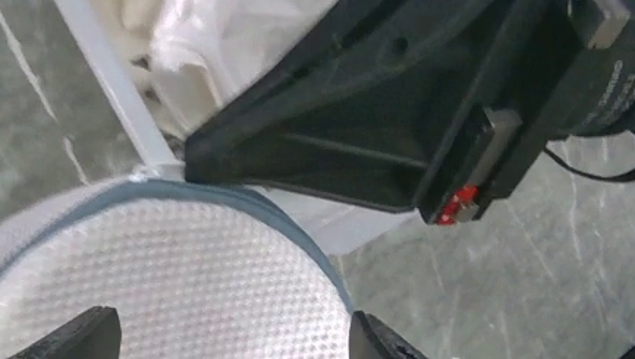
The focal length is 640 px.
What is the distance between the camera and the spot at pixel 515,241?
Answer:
0.498 m
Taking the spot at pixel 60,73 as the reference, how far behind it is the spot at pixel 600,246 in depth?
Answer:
0.160 m
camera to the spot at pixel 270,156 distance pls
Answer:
0.209 m
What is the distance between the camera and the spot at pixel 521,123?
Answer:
0.193 m
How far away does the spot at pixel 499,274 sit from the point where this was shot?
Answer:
0.481 m
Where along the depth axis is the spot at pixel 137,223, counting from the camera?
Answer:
0.206 m
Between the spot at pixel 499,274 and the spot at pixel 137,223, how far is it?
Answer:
0.342 m
